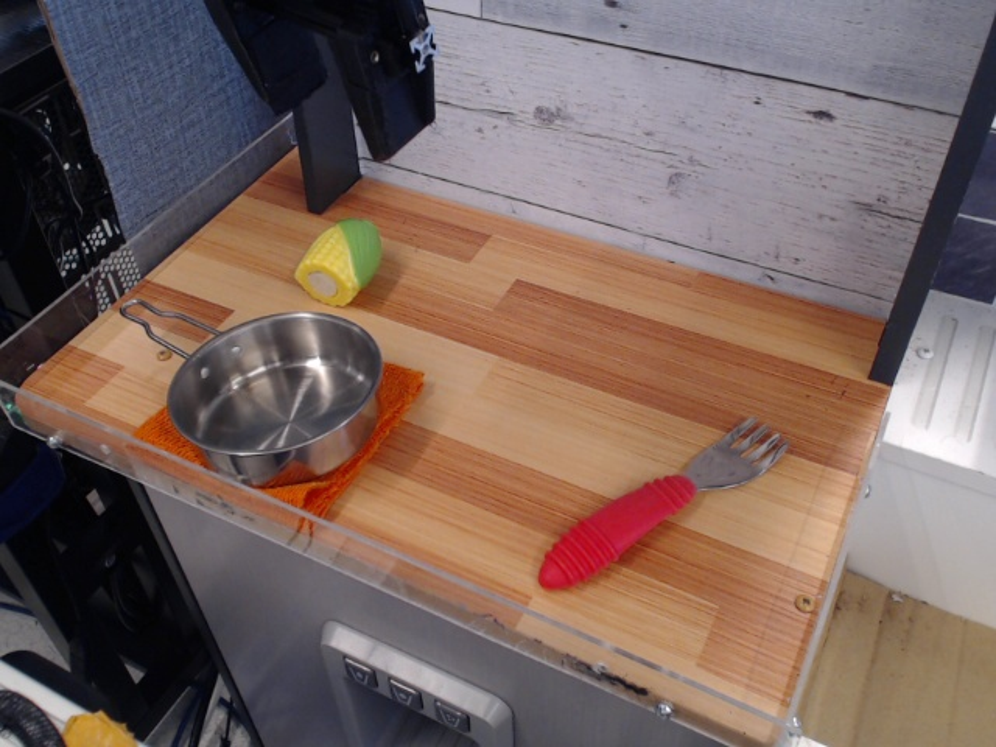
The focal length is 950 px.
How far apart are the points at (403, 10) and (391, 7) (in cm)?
0.4
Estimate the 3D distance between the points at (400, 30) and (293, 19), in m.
0.051
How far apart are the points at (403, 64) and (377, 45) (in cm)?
0.9
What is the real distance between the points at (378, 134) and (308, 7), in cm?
4.3
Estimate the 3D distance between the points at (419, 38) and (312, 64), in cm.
8.7
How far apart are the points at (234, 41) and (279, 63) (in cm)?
1.9
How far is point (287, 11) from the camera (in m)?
0.300
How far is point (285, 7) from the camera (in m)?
0.299
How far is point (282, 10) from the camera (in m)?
0.302
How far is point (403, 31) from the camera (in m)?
0.270
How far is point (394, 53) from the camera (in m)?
0.276
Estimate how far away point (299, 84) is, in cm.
34.4
